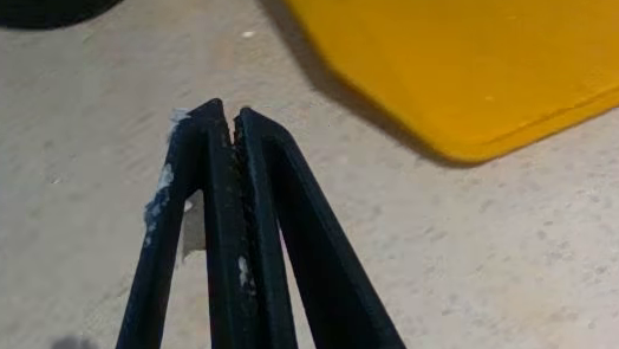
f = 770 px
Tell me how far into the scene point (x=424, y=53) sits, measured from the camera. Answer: 47.1 centimeters
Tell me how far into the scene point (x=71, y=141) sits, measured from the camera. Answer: 43.9 centimeters
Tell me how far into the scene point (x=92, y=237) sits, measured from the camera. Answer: 41.2 centimeters
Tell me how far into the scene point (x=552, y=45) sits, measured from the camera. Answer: 47.9 centimeters
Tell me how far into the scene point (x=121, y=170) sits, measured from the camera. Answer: 43.2 centimeters
